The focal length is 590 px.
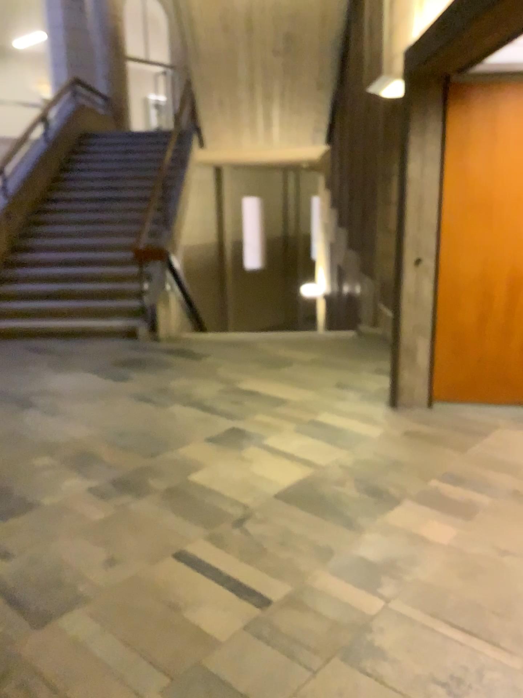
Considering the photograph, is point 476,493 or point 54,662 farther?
point 476,493

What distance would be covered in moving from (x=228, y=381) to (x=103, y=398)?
3.16 feet

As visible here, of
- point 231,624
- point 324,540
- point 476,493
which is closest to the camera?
point 231,624

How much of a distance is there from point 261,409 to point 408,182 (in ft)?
5.68

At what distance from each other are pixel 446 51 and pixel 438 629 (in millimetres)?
2546

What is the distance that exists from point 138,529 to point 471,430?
208cm

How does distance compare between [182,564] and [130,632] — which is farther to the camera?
[182,564]

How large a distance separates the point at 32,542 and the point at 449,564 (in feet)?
5.51

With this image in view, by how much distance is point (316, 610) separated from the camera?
6.70 ft

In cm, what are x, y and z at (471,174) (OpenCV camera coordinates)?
(127, -101, 358)

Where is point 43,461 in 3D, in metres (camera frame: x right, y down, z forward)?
(-1.18, 0.65, 3.24)

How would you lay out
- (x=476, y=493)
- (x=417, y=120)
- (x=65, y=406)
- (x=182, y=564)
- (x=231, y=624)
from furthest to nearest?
(x=65, y=406) → (x=417, y=120) → (x=476, y=493) → (x=182, y=564) → (x=231, y=624)

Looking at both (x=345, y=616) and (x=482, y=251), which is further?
(x=482, y=251)

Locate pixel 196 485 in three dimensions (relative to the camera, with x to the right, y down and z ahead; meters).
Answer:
(-0.32, 0.71, 2.93)

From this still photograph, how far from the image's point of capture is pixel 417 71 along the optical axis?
322 centimetres

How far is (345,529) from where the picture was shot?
2527mm

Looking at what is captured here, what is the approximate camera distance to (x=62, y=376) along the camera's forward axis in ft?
15.7

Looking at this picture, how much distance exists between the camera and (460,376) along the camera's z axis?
389cm

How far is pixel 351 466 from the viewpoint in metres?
3.11

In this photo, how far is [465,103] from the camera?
3.50 meters

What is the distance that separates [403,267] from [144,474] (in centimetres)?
205

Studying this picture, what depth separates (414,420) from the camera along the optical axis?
3.76m

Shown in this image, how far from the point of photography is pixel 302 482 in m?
2.94
